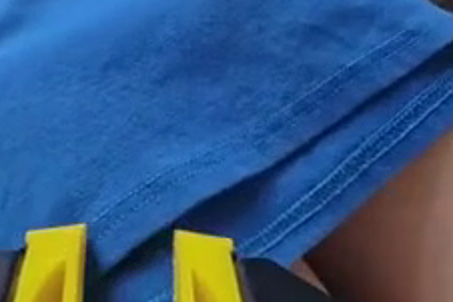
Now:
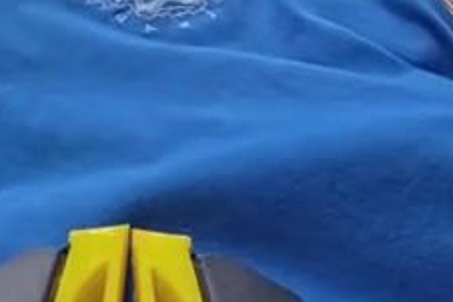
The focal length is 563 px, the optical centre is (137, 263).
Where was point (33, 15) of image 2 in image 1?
out of view
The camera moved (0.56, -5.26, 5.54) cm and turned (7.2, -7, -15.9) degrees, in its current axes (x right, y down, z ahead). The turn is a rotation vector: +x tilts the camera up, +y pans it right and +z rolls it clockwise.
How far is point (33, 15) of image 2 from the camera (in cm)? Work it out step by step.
In image 1: out of view, so can't triangulate
Estimated depth ≈ 39.5 cm
